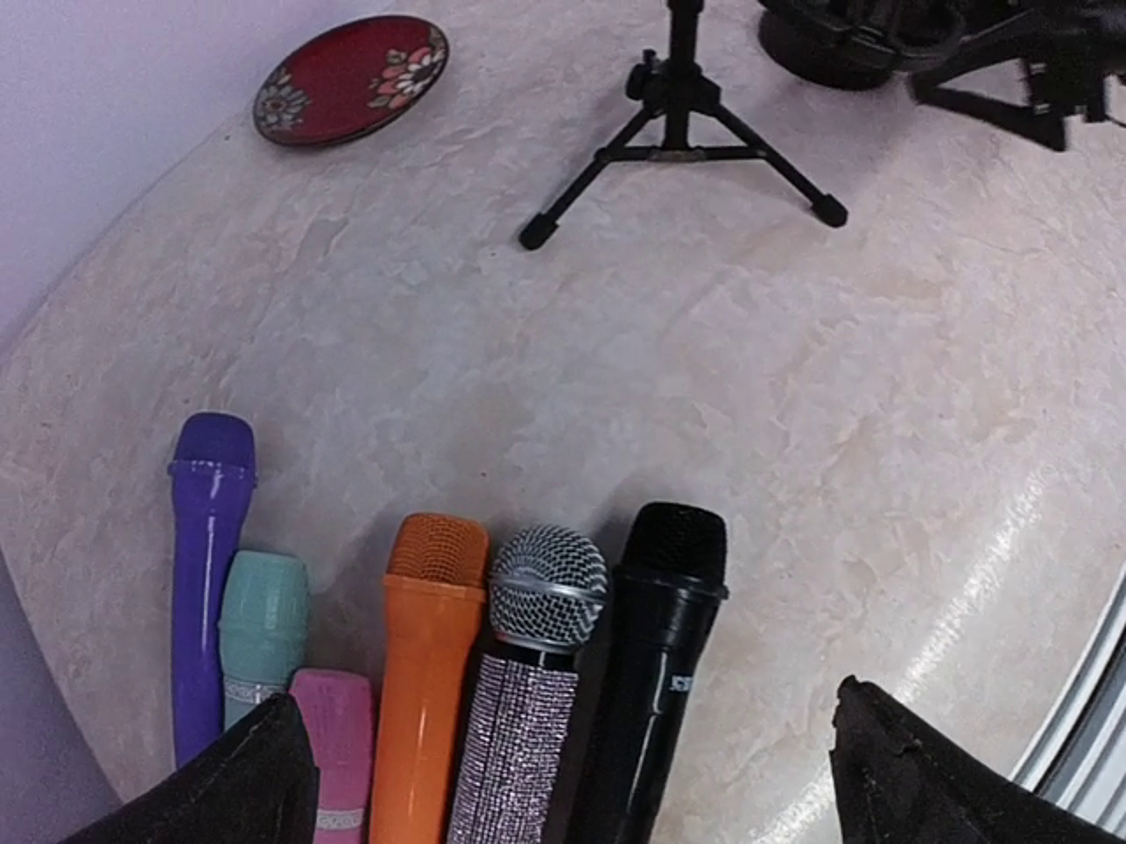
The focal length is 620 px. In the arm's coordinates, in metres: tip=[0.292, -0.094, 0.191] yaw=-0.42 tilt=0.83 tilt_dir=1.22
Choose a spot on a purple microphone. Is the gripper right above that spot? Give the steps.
Purple microphone: pixel (213, 465)
Where the gripper would land: (605, 686)
Offset right in the picture ≈ -0.185 m
Offset up in the picture ≈ 0.097 m
Picture right, in the arm's axes = (cos(yaw), sin(yaw)) = (cos(-0.42), sin(-0.42)) = (0.913, -0.408)
Picture up, in the arm's axes = (-sin(yaw), cos(yaw)) = (0.408, 0.913)
Move = offset right × picture right + offset up × picture up = -0.185 × (0.913, -0.408) + 0.097 × (0.408, 0.913) = (-0.129, 0.164) m
New position = tip + move = (0.292, -0.094) + (-0.129, 0.164) = (0.163, 0.070) m
Distance to move = √((-0.129)² + 0.164²) = 0.209 m
Lined up (within 0.02 m)? 0.209 ≥ 0.02, so no
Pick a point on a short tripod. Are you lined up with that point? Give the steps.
Short tripod: pixel (671, 88)
Where the gripper would land: (605, 686)
Offset right in the picture ≈ 0.052 m
Offset up in the picture ≈ 0.286 m
Picture right, in the arm's axes = (cos(yaw), sin(yaw)) = (cos(-0.42), sin(-0.42)) = (0.913, -0.408)
Picture up, in the arm's axes = (-sin(yaw), cos(yaw)) = (0.408, 0.913)
Move = offset right × picture right + offset up × picture up = 0.052 × (0.913, -0.408) + 0.286 × (0.408, 0.913) = (0.164, 0.240) m
New position = tip + move = (0.292, -0.094) + (0.164, 0.240) = (0.456, 0.146) m
Distance to move = √(0.164² + 0.240²) = 0.291 m
Lined up (within 0.02 m)? 0.291 ≥ 0.02, so no
